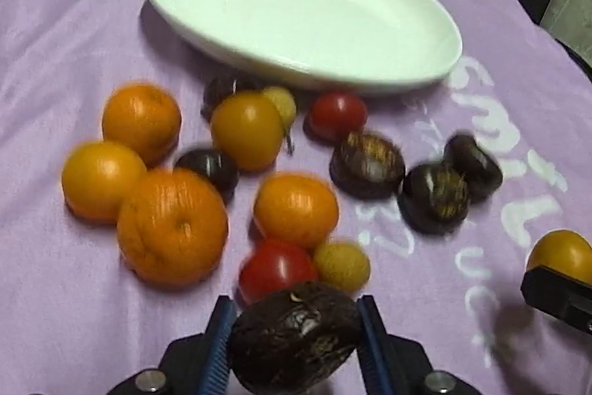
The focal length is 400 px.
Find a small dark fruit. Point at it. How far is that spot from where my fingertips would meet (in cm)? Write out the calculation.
Where the fingertips would meet: pixel (292, 308), depth ≈ 13.1 cm
Small dark fruit: pixel (291, 338), depth ≈ 9.6 cm
Ahead = object depth − fingertip depth = 9.6 − 13.1 = -3.5 cm
Right of the fingertips ≈ 0.0 cm
Down from the fingertips ≈ -0.1 cm
Total distance = √(ahead² + right² + down²) = √((-3.5)² + 0.0² + (-0.1)²) = 3.5 cm
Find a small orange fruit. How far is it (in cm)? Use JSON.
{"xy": [142, 114], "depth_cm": 17.4}
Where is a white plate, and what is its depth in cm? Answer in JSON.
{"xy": [298, 10], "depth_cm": 30.6}
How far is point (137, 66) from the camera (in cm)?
23.6
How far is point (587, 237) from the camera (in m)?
0.23
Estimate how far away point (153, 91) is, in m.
0.18
